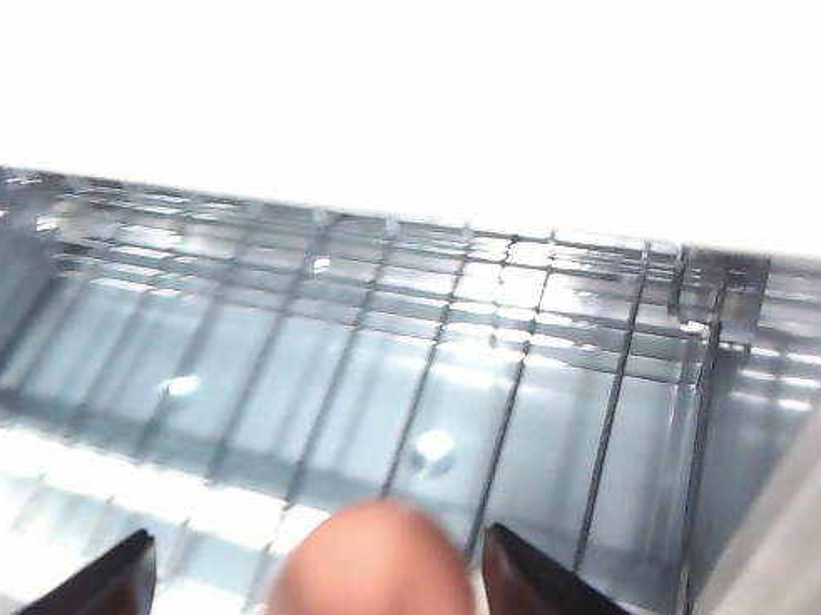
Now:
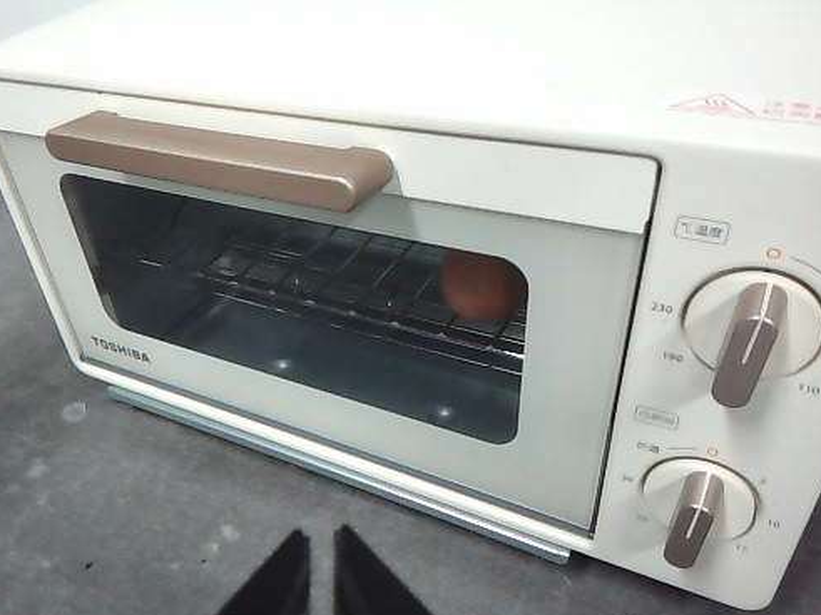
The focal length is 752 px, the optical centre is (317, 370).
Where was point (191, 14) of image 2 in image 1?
out of view
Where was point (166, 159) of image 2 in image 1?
out of view
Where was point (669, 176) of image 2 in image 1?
out of view
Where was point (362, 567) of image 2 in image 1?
on the gripper
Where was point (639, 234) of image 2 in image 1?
out of view
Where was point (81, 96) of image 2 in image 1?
out of view
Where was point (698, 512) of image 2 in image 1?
out of view
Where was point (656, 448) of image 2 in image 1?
out of view
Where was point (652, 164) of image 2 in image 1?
out of view
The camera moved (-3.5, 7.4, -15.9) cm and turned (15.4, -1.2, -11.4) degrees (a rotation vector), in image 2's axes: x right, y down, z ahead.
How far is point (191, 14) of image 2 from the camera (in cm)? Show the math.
Same point in image 1: out of view, so can't triangulate
Estimated depth ≈ 34.4 cm
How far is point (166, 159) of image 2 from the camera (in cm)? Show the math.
Same point in image 1: out of view, so can't triangulate
Estimated depth ≈ 26.0 cm
